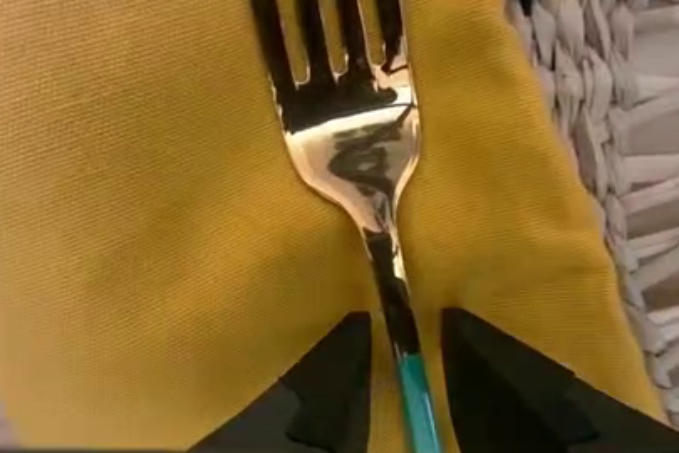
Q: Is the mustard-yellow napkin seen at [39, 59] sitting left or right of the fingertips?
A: left
